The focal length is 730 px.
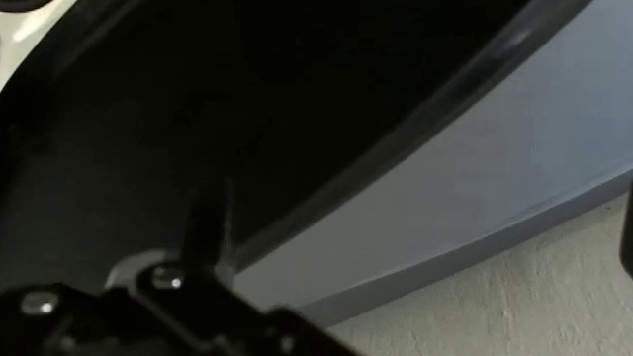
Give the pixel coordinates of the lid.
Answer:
(217, 80)

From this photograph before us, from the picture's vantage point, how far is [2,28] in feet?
1.960

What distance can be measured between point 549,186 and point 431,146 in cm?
8.0

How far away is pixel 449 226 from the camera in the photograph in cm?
48.2

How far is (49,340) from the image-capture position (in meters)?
0.099

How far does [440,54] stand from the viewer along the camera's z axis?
0.163m

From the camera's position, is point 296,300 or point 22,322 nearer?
point 22,322

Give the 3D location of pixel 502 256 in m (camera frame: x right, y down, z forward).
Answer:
(0.143, 0.060, 0.562)

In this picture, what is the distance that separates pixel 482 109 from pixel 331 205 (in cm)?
29.5

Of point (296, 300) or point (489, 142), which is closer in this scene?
point (489, 142)

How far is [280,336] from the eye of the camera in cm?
9.5

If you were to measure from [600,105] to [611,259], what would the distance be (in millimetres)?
134

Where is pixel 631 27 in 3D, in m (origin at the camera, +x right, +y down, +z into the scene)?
(0.179, -0.086, 0.412)

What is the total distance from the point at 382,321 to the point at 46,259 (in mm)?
326

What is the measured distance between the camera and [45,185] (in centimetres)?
36.2

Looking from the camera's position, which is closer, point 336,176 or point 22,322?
point 22,322

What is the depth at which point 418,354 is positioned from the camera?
21.38 inches

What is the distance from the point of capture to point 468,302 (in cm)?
55.1
